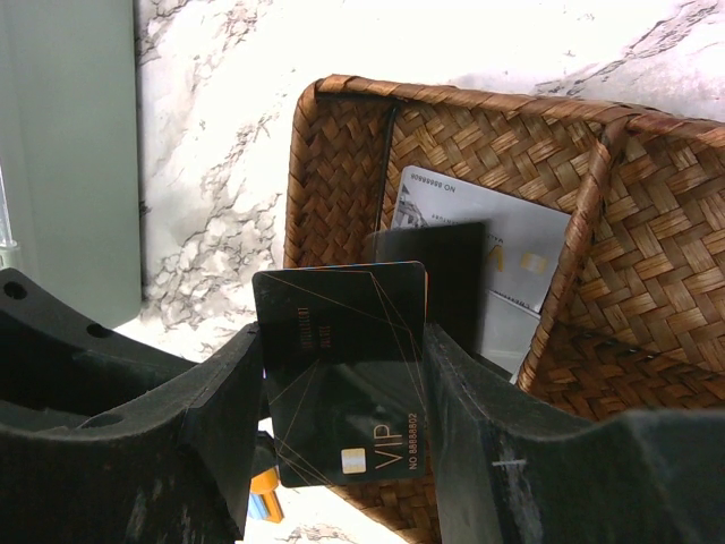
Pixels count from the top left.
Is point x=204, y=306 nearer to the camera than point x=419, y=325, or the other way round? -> Point x=419, y=325
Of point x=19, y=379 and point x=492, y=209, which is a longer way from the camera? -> Point x=492, y=209
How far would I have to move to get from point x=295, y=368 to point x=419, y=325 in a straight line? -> 4.3 cm
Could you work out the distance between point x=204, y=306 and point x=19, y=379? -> 20.2 cm
